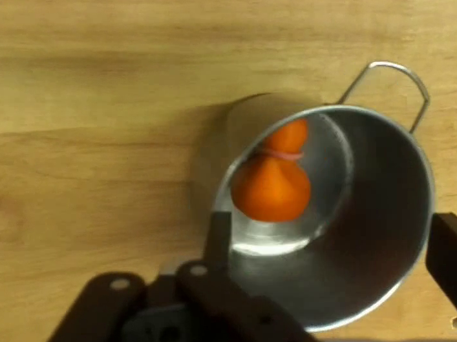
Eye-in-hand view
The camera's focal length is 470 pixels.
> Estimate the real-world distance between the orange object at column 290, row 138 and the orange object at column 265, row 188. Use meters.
~0.025 meters
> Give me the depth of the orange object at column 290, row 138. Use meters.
~0.208 meters
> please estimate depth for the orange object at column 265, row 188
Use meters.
~0.212 meters
